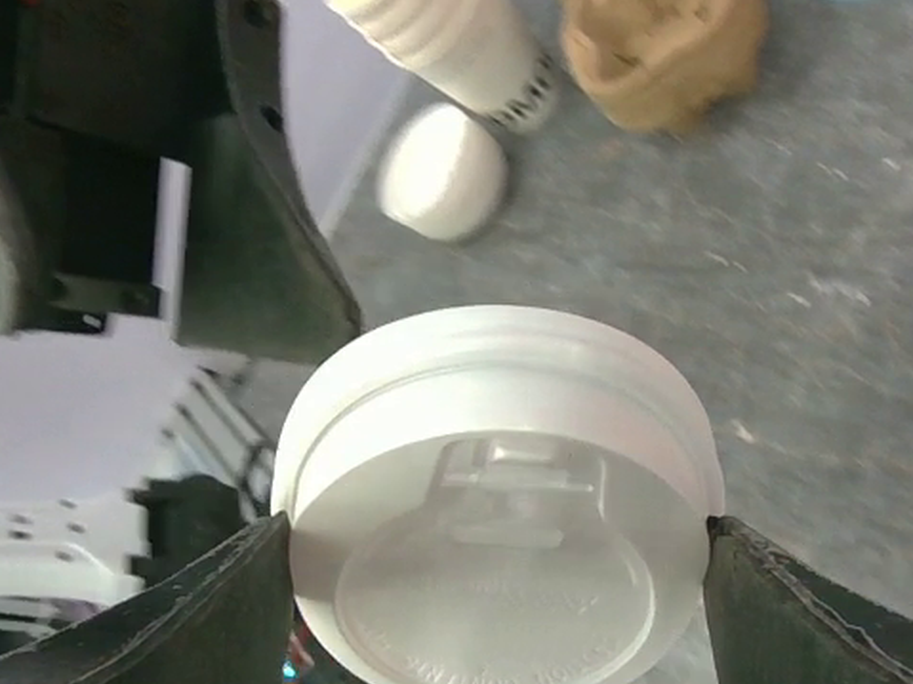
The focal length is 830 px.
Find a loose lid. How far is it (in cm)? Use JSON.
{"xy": [445, 172], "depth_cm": 57.6}
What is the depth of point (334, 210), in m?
0.76
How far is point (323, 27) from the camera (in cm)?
75.1
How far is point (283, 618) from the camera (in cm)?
13.4
